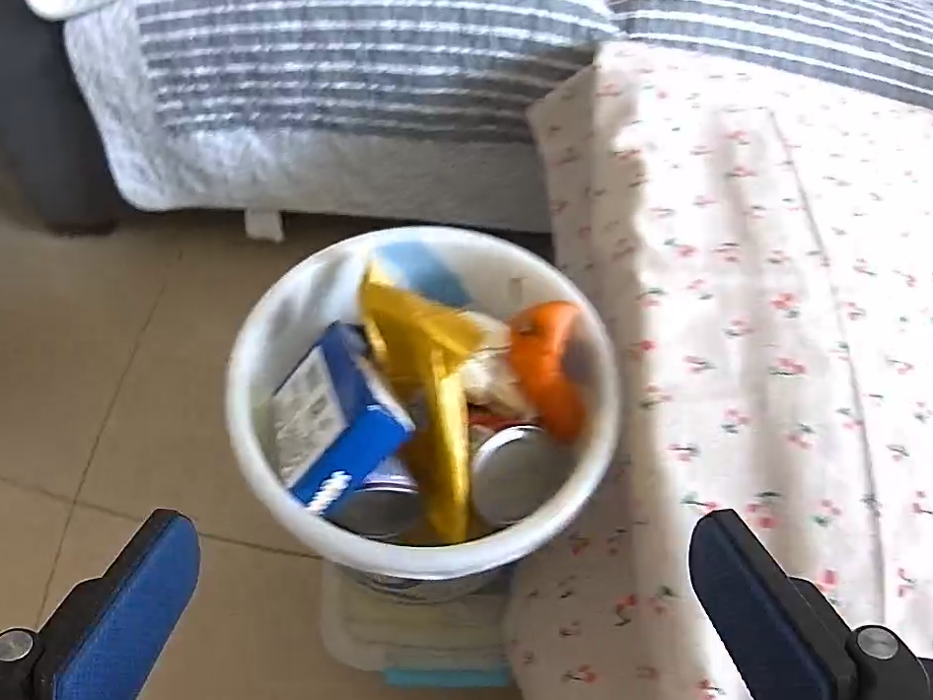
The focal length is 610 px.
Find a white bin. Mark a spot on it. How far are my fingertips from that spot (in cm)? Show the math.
Where the fingertips would meet: pixel (448, 502), depth ~ 13.1 cm
White bin: pixel (502, 277), depth ~ 33.1 cm
Forward = object depth - fingertip depth = 33.1 - 13.1 = 20.0 cm
Right of the fingertips ~ 2.9 cm
Down from the fingertips ~ -7.2 cm
Distance = sqrt(forward**2 + right**2 + down**2) = sqrt(20.0**2 + 2.9**2 + (-7.2)**2) = 21.5 cm
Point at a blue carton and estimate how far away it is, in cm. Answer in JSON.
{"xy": [337, 415], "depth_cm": 25.0}
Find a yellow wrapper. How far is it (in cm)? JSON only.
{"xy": [419, 339], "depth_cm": 25.3}
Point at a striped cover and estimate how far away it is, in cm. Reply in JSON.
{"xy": [277, 36], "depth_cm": 47.6}
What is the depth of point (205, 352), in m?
0.65
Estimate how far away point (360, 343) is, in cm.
29.4
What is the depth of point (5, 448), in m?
0.57
